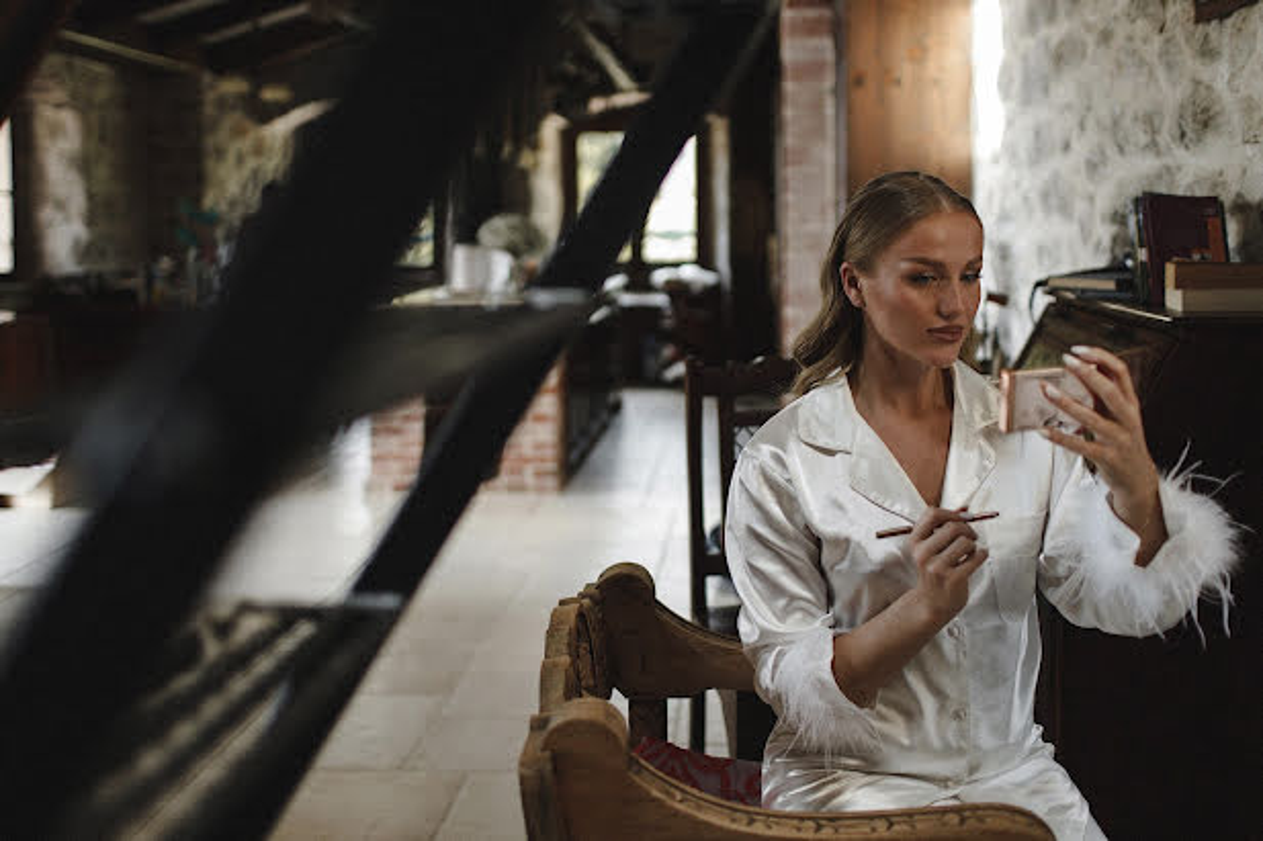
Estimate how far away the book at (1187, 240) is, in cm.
229.3
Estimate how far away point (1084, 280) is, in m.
2.675
